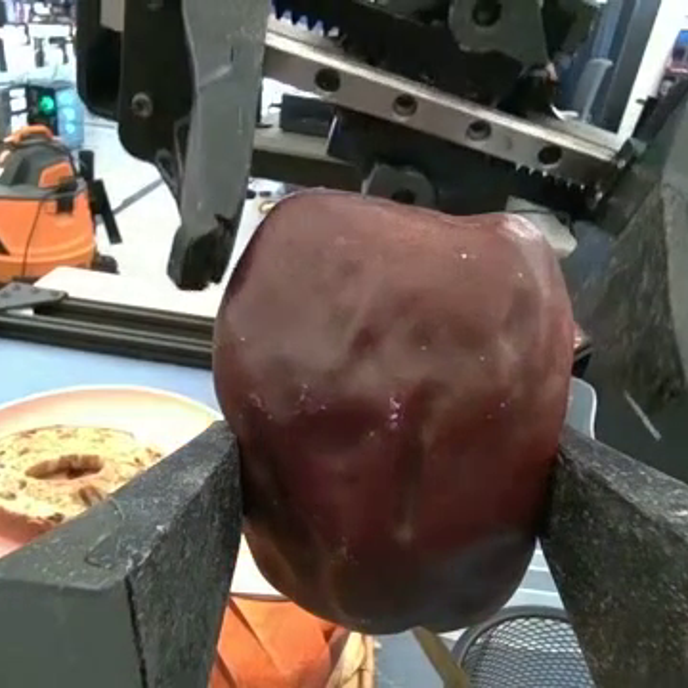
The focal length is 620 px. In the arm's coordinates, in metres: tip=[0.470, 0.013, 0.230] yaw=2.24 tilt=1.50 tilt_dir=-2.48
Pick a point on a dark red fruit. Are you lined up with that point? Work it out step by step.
Dark red fruit: at (394, 331)
Where the gripper would land if lowered straight down: (390, 457)
Gap right in the image ≈ -0.005 m
Gap up in the image ≈ -0.011 m (measured in the arm's xy plane; from this camera angle, the point appears above the landing spot)
Image right, in the arm's axes = (cos(yaw), sin(yaw)) = (cos(2.24), sin(2.24)) = (-0.620, 0.784)
Image up, in the arm's axes = (-sin(yaw), cos(yaw)) = (-0.784, -0.620)
Move = gap right × image right + gap up × image up = -0.005 × (-0.620, 0.784) + (-0.011) × (-0.784, -0.620) = (0.012, 0.003) m
Goal = tip + move = (0.470, 0.013) + (0.012, 0.003) = (0.482, 0.016) m
Distance to move = √(0.012² + 0.003²) = 0.012 m
Lined up (within 0.02 m)? 0.012 < 0.02, so yes
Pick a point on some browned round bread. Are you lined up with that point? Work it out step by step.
Browned round bread: at (50, 469)
Where the gripper would land if lowered straight down: (390, 457)
Gap right in the image ≈ -0.167 m
Gap up in the image ≈ 0.226 m
Image right, in the arm's axes = (cos(yaw), sin(yaw)) = (cos(2.24), sin(2.24)) = (-0.620, 0.784)
Image up, in the arm's axes = (-sin(yaw), cos(yaw)) = (-0.784, -0.620)
Move = gap right × image right + gap up × image up = -0.167 × (-0.620, 0.784) + 0.226 × (-0.784, -0.620) = (-0.074, -0.271) m
Goal = tip + move = (0.470, 0.013) + (-0.074, -0.271) = (0.396, -0.258) m
Distance to move = √((-0.074)² + (-0.271)²) = 0.281 m
Lined up (within 0.02 m)? 0.281 ≥ 0.02, so no
